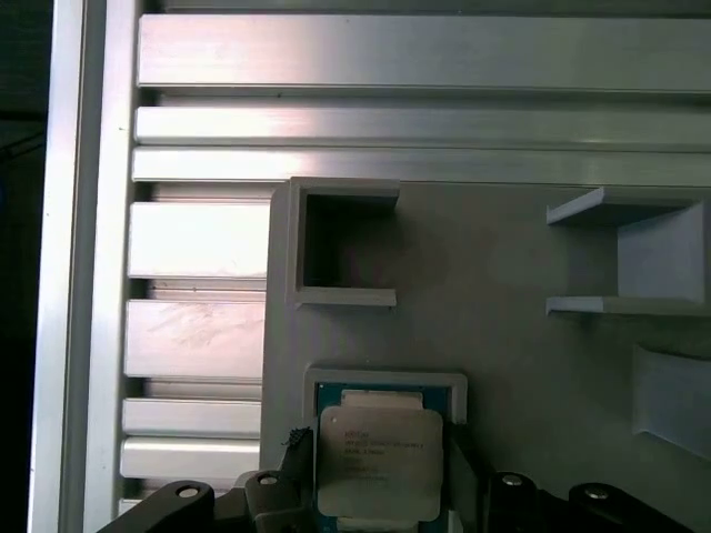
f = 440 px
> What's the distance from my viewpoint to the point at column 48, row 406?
17.6 cm
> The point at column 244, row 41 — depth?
18.2 cm
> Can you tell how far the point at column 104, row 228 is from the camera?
18.0 cm
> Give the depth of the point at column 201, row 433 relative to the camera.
17.5 cm
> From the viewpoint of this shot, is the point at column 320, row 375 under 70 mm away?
no
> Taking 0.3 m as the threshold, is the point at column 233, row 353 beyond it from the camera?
no
